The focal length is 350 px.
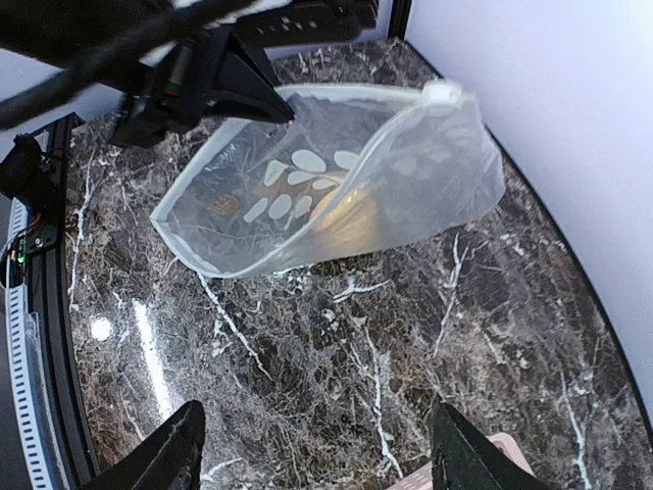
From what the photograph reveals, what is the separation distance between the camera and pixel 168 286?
16.08 inches

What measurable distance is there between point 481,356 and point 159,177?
1.660 ft

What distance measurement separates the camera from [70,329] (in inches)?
14.80

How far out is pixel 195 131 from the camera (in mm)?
524

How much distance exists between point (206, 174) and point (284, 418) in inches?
10.36

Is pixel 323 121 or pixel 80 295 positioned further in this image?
pixel 80 295

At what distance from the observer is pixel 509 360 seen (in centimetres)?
37.3

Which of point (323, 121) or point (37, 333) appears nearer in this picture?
point (323, 121)

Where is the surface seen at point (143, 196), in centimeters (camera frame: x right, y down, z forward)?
(-25.5, -7.2, 46.7)

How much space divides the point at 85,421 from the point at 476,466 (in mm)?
448

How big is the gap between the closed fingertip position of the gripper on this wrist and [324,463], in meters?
0.294

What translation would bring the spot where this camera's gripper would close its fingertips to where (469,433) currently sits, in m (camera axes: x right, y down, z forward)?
(0.037, -0.006, -0.021)

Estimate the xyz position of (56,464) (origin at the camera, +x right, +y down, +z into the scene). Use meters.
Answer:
(-0.328, 0.276, 0.294)

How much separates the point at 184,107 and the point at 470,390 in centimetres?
39.9

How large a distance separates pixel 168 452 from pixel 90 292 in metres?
0.428

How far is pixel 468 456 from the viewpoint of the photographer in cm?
6.6

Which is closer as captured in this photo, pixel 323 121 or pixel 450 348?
pixel 323 121

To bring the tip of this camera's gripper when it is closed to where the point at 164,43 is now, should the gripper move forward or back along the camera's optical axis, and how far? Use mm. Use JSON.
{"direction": "forward", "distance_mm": 33}

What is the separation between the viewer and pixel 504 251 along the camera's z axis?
438 mm

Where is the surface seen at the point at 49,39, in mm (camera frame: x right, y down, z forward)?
(-112, -86, 98)

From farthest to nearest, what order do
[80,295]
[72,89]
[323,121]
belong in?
1. [80,295]
2. [323,121]
3. [72,89]

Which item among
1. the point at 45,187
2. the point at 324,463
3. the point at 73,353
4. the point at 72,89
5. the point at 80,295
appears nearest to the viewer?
the point at 72,89

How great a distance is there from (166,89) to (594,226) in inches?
21.66

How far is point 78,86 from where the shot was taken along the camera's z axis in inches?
4.78

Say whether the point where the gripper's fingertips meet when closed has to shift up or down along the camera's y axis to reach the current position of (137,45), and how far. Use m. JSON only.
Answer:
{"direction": "up", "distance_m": 0.139}

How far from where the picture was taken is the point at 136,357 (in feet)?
1.204

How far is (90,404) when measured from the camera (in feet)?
1.103
